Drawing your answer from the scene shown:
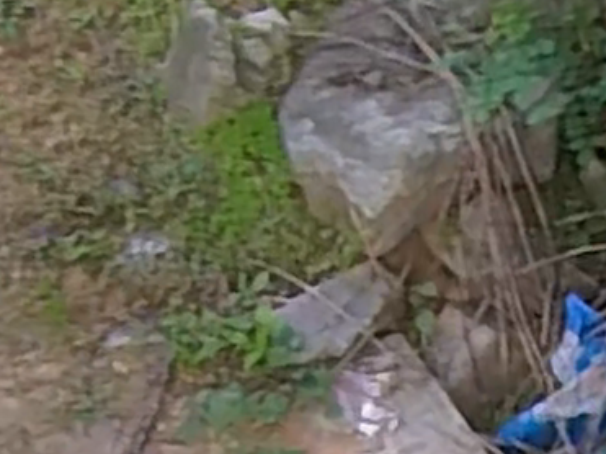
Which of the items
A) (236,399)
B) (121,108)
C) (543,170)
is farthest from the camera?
(121,108)

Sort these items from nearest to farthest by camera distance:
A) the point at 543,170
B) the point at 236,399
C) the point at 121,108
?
the point at 236,399 → the point at 543,170 → the point at 121,108

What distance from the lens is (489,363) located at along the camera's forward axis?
1.873 m

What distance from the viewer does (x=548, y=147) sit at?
1913 millimetres

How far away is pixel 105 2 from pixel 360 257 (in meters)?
0.798

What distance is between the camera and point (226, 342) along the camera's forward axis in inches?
71.74

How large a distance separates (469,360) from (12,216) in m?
0.801

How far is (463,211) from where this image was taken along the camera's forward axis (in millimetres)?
1864

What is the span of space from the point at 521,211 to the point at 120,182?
674 millimetres

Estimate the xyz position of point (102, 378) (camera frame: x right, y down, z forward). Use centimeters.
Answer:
(-30.4, 22.9, 181.3)

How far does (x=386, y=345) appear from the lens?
1.829 metres

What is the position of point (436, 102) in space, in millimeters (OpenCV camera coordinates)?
(206, -193, 1880)

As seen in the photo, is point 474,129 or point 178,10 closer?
point 474,129

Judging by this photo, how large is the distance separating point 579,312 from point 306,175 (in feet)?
1.561

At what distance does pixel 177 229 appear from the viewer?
199.9 centimetres

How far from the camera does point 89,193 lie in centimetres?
203.9

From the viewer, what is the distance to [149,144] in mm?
2092

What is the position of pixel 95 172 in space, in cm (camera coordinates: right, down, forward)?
(-35.8, -9.4, 207.0)

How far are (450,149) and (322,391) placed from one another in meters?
0.412

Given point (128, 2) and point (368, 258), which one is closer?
point (368, 258)

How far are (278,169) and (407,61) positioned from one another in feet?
0.931

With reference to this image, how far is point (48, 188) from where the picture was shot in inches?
81.07

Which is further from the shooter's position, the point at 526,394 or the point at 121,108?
the point at 121,108
